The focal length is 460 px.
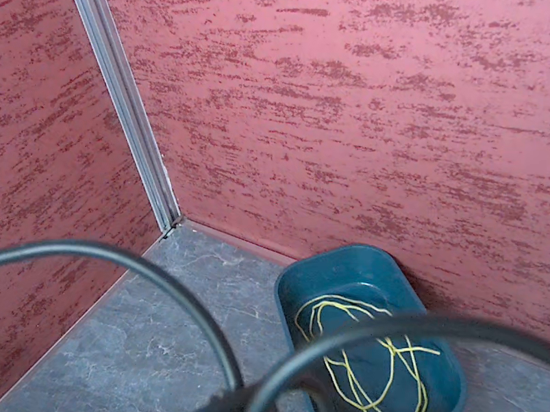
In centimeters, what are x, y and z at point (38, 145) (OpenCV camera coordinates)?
(-35.5, -8.6, 65.6)

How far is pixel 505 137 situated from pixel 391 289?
255 millimetres

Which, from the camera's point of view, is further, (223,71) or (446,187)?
(223,71)

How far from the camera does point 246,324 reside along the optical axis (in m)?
0.681

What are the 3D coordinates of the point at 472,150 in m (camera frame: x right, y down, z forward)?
(0.197, -0.055, 0.487)

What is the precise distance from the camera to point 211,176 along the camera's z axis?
77.6 cm

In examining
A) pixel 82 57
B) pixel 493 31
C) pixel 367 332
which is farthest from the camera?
pixel 82 57

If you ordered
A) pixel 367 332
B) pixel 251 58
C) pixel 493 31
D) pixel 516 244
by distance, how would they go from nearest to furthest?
pixel 367 332
pixel 493 31
pixel 516 244
pixel 251 58

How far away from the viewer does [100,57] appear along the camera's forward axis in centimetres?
69.8

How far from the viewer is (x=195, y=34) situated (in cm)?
59.7

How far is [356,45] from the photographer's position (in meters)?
0.481

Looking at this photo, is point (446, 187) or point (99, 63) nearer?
point (446, 187)

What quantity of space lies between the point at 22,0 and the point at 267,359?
0.566 meters

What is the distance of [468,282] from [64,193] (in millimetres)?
591

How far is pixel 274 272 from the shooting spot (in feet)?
2.443

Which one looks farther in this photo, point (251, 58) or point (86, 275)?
point (86, 275)

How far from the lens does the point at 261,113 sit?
621mm

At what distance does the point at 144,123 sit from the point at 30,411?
43.8 cm

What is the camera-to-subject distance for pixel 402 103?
0.493m

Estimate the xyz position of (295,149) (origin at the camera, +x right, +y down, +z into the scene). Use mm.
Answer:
(25, -74, 627)

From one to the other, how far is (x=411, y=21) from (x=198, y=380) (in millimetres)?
483

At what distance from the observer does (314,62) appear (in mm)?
521

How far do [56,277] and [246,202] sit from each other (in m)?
0.329
